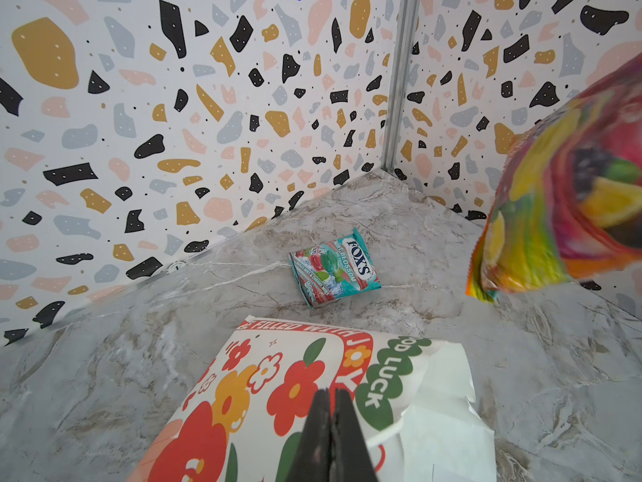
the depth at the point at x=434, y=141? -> 68.6 centimeters
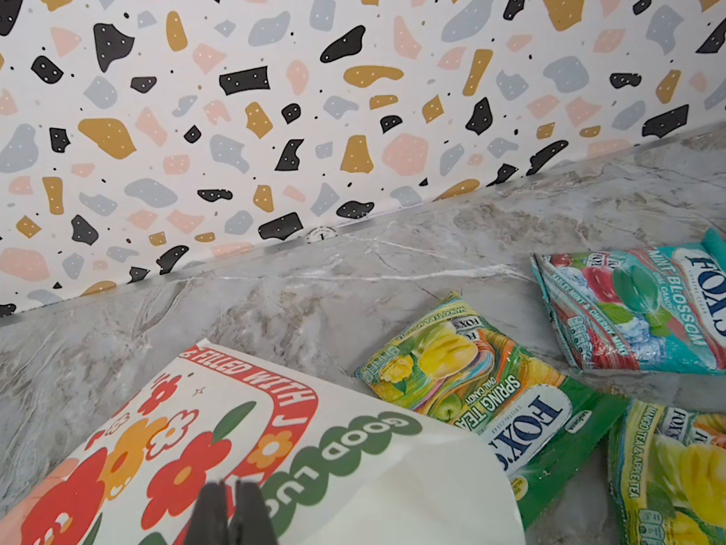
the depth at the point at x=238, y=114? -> 49.7 centimeters
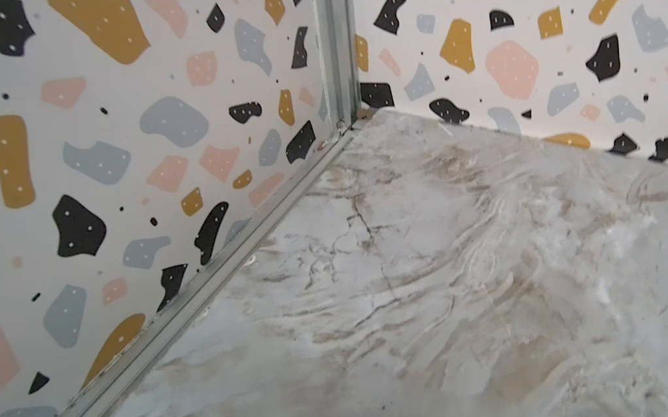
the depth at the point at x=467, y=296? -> 30.2 centimeters
